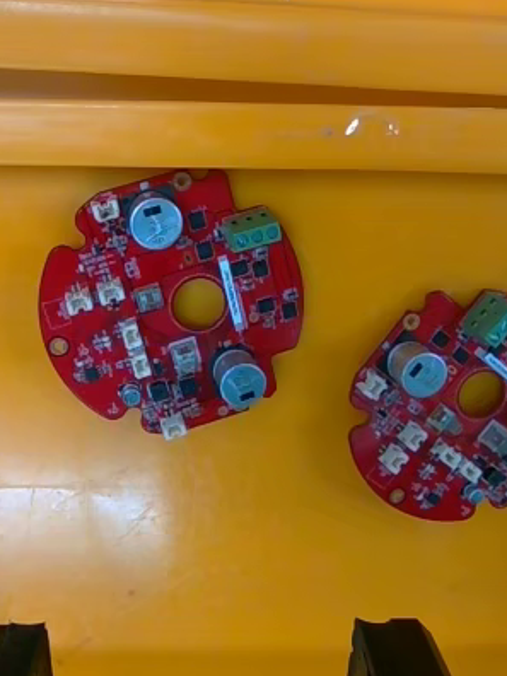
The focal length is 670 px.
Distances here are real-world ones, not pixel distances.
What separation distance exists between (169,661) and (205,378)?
152 mm

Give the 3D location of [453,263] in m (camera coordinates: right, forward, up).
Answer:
(0.070, 0.242, 0.026)

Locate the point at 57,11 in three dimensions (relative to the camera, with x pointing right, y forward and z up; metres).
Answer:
(-0.042, 0.140, 0.071)

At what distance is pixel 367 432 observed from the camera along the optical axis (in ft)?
0.821

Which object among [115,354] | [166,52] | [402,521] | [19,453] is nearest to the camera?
[166,52]

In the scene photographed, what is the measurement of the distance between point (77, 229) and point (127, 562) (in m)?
0.145

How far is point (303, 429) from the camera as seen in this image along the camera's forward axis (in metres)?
0.263

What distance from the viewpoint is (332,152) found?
15.9 cm

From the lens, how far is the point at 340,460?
0.271m

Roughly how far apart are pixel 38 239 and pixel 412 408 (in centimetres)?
14.6

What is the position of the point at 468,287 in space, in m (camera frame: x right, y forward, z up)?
(0.077, 0.247, 0.018)

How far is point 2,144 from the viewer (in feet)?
0.497

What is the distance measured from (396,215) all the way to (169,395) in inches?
3.95

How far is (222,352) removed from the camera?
238 mm

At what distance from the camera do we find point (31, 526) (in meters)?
0.271

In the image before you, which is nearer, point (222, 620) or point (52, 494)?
point (52, 494)

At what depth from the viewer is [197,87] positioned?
153 mm

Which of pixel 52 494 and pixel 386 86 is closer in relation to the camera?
pixel 386 86

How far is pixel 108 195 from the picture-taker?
208 mm

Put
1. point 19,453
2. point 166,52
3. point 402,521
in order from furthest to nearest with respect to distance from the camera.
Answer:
point 402,521 → point 19,453 → point 166,52

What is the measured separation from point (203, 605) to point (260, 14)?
242 mm

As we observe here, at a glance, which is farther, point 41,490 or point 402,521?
point 402,521

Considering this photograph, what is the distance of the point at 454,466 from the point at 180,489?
0.106 meters
